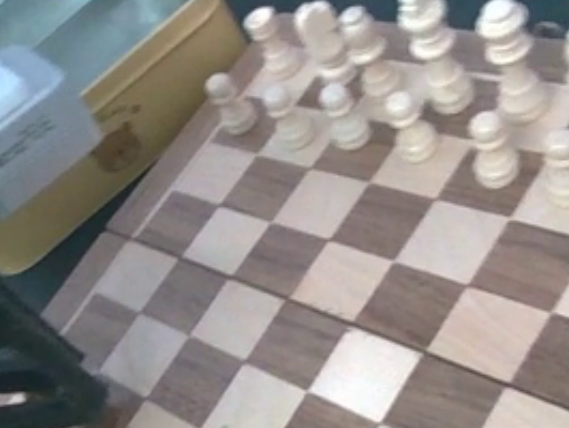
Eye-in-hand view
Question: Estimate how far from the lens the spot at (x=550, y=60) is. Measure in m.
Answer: Roughly 0.338 m.

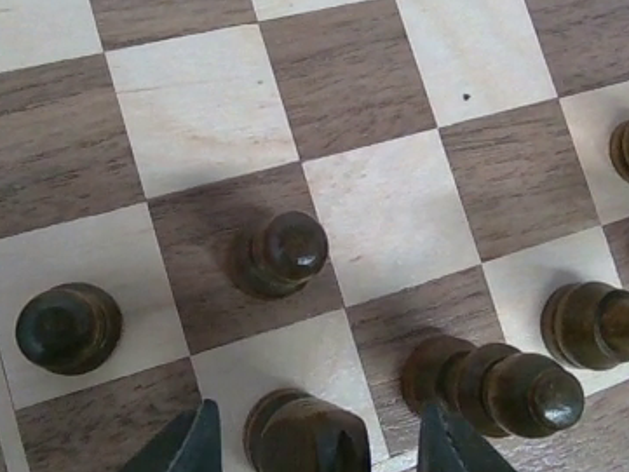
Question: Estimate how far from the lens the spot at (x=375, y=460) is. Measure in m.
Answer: Roughly 0.130 m.

